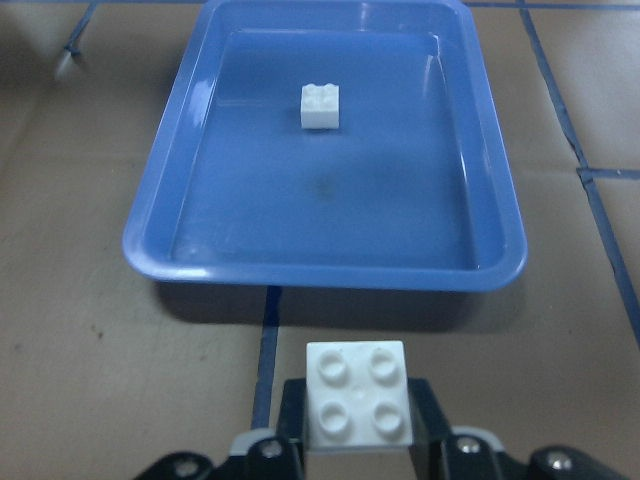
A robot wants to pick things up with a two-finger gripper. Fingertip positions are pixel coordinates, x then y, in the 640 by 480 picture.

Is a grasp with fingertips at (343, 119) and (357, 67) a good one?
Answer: No

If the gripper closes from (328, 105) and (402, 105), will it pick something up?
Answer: No

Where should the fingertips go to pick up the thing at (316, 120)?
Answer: [[290, 112], [351, 112]]

